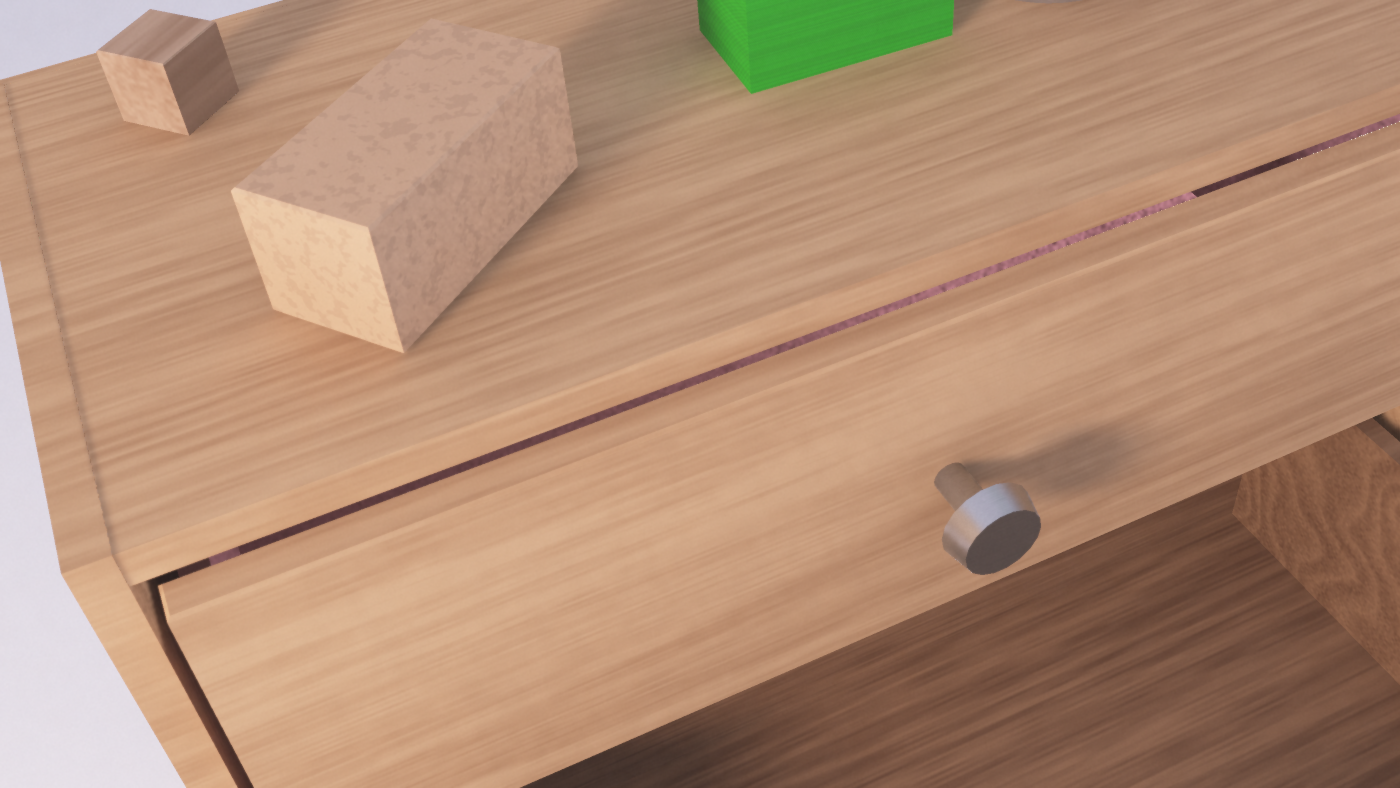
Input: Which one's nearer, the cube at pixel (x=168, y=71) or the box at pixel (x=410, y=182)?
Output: The box
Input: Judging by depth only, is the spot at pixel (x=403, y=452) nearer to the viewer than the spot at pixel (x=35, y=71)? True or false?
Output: True
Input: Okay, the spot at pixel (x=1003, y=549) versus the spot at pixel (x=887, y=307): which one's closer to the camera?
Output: The spot at pixel (x=1003, y=549)
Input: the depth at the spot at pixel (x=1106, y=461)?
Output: 46.0 cm
